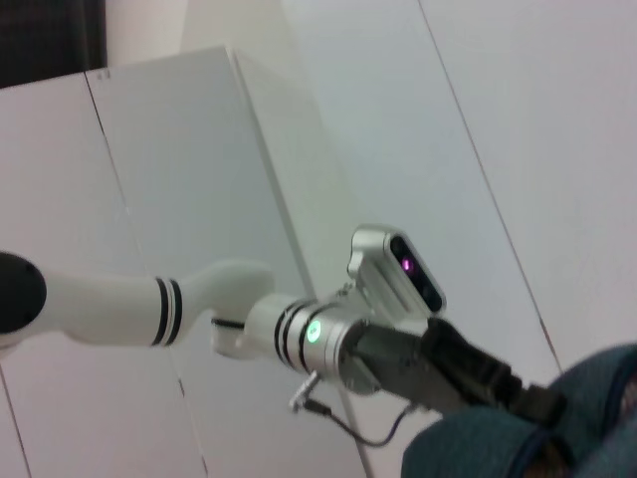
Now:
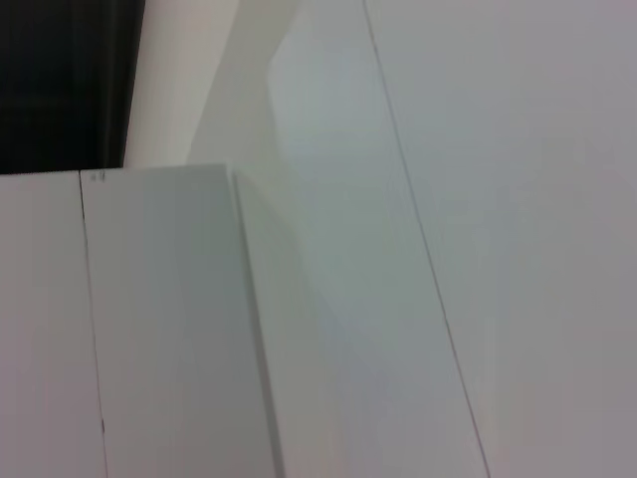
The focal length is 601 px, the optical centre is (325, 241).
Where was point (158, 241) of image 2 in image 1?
[174, 131]
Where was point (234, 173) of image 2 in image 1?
[235, 54]
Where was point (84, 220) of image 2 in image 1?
[99, 120]
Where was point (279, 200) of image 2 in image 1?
[288, 70]
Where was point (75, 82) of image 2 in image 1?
out of view
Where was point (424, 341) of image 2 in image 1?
[451, 166]
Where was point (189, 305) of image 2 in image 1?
[215, 187]
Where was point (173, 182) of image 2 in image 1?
[177, 71]
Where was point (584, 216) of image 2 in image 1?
[593, 13]
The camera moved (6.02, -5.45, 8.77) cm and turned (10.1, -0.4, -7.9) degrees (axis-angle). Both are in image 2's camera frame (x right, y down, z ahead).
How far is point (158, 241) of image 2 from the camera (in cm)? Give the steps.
Match in image 1: (174, 131)
Lens distortion: small
Without the rotation = (174, 131) rotated by (-10.1, 0.4, 7.9) degrees = (190, 219)
Shift in x = 190 - 158 = 32 px
Pixels from centre = 190 - 325 = -135 px
Depth = (focal length * move right - pixels from centre * move ahead) / shift = (601 * 6.02 - (-135) * 8.77) / 32 = (3618.02 - (-1183.95)) / 32 = 4801.97 / 32 = 150.1 cm
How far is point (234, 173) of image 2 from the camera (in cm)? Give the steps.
Match in image 1: (235, 54)
Lens distortion: small
Without the rotation = (235, 54) rotated by (-10.1, 0.4, 7.9) degrees = (261, 155)
Shift in x = 261 - 234 = 27 px
Pixels from centre = 261 - 325 = -64 px
Depth = (focal length * move right - pixels from centre * move ahead) / shift = (601 * 6.02 - (-64) * 8.77) / 27 = (3618.02 - (-561.28)) / 27 = 4179.3 / 27 = 154.8 cm
